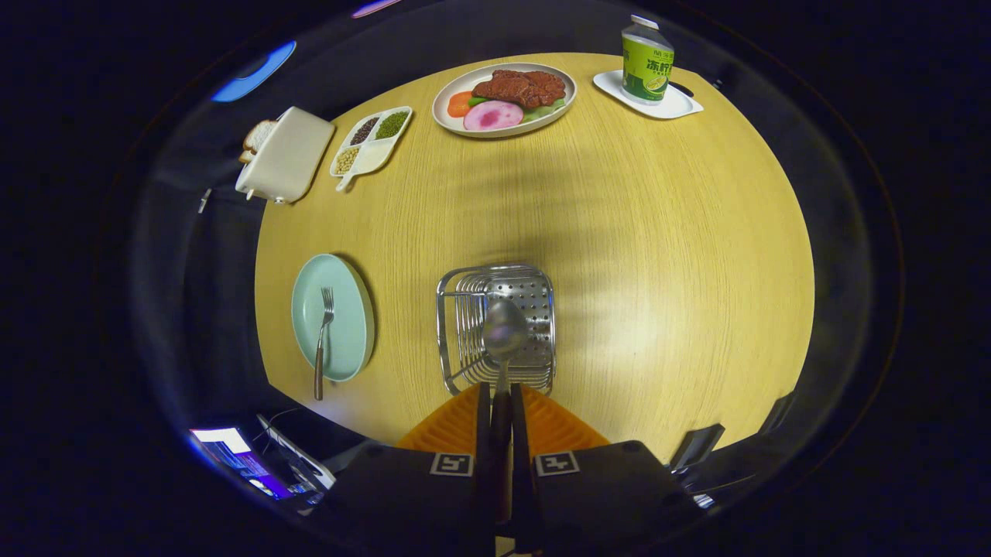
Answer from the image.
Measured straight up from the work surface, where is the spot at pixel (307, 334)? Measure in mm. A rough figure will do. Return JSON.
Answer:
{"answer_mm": 17}
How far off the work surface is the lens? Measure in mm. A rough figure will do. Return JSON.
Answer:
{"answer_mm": 249}
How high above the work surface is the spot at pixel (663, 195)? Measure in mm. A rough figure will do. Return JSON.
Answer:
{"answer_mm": 0}
